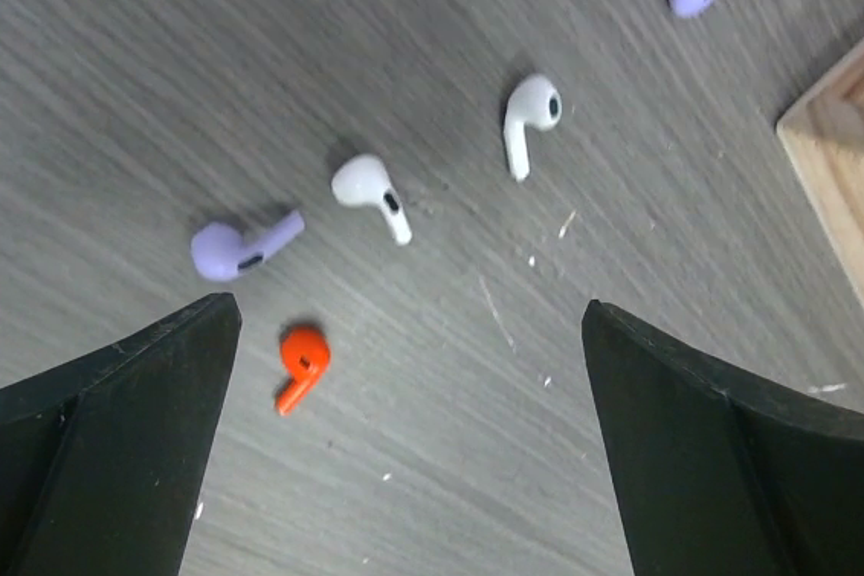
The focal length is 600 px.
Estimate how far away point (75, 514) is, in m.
0.08
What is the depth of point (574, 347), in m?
0.23
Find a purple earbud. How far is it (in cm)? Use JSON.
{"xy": [222, 254], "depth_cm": 16.6}
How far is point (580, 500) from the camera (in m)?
0.27
